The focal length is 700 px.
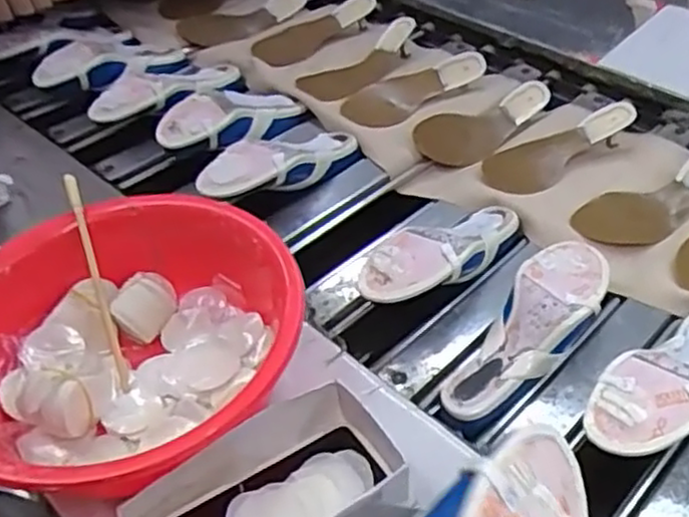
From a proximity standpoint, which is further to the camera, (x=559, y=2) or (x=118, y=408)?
(x=559, y=2)

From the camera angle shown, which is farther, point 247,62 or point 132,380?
point 247,62

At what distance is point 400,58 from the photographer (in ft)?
3.83

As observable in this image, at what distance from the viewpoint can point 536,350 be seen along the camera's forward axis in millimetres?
643

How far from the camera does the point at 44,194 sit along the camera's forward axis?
93.3cm

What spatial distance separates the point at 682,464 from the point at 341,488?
0.30 meters

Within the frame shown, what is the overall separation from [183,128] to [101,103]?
14.4 cm

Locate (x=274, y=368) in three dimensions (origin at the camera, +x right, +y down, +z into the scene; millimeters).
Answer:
(-51, 82, 535)

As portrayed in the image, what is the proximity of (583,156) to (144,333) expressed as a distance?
59.3cm

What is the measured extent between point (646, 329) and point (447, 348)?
0.21 metres

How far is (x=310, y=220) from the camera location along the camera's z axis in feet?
2.87

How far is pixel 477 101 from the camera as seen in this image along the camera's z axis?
1.05m

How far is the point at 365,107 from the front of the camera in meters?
1.04

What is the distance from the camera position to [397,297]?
27.57 inches

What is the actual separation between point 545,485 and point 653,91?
785mm

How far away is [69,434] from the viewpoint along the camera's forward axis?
0.61m

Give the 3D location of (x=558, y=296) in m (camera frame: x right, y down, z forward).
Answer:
(0.205, 0.037, 0.656)

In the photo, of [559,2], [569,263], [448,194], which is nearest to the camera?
[569,263]

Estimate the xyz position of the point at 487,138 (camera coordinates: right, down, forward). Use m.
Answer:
(0.206, -0.173, 0.992)

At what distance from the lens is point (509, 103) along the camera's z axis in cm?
102.1

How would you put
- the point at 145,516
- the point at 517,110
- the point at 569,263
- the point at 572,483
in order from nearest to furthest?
the point at 572,483, the point at 145,516, the point at 569,263, the point at 517,110

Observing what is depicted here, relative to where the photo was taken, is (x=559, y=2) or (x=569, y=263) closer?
(x=569, y=263)

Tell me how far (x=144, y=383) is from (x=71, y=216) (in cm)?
17.2
